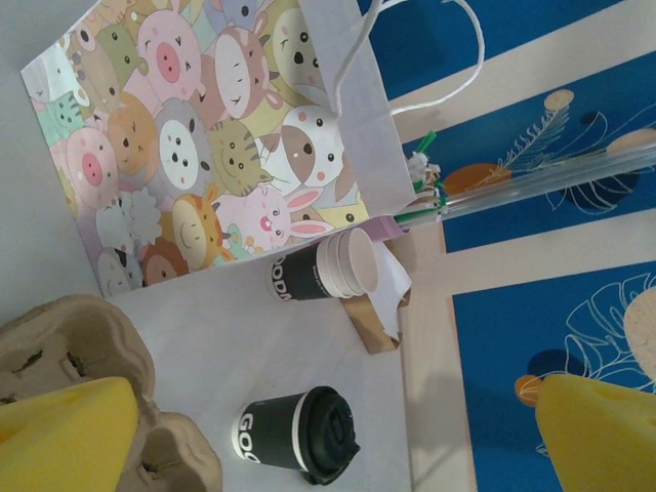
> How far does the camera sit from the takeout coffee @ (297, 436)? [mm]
~392 mm
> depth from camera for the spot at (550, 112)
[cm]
~77.5 cm
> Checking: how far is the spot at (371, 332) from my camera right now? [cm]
~76.3 cm
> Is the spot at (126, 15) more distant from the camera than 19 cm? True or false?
true
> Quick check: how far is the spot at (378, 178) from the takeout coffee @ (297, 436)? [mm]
~285 mm
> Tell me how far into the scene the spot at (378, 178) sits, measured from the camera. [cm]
~22.5 cm
